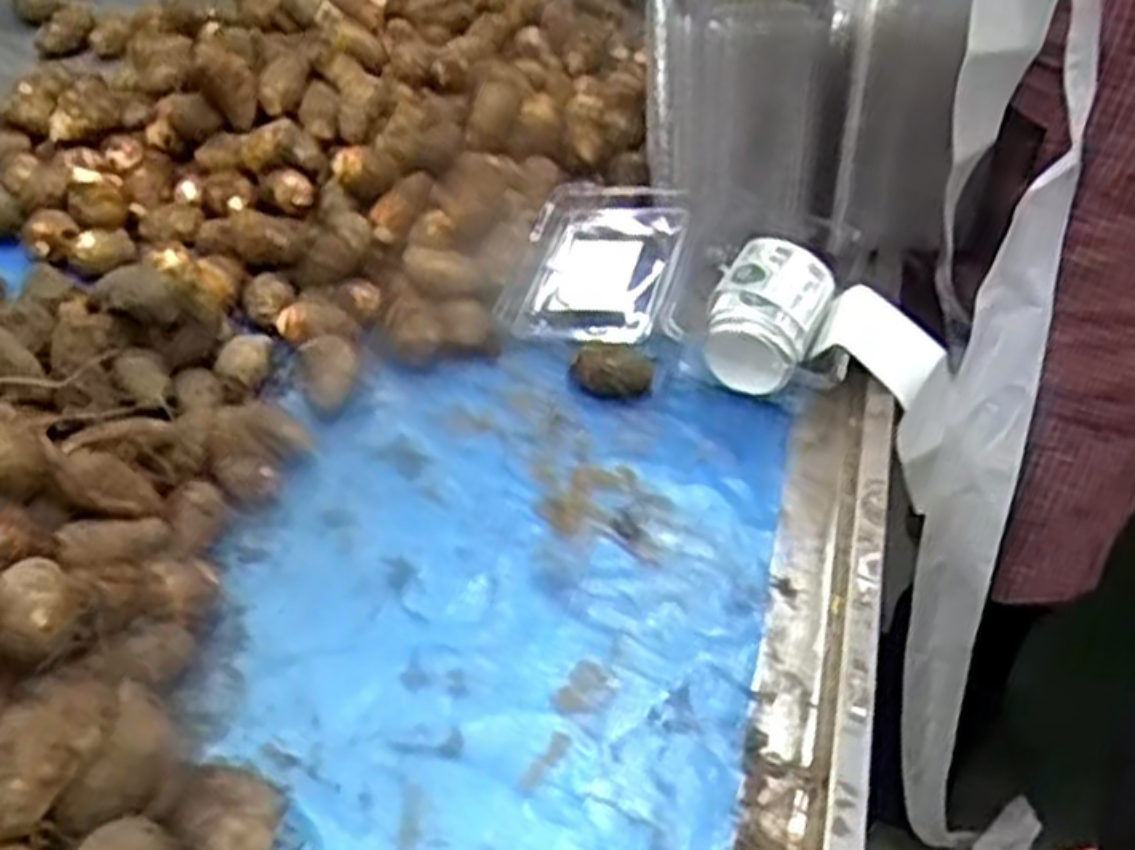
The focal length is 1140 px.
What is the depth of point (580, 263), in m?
0.880
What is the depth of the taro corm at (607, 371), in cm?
83.6
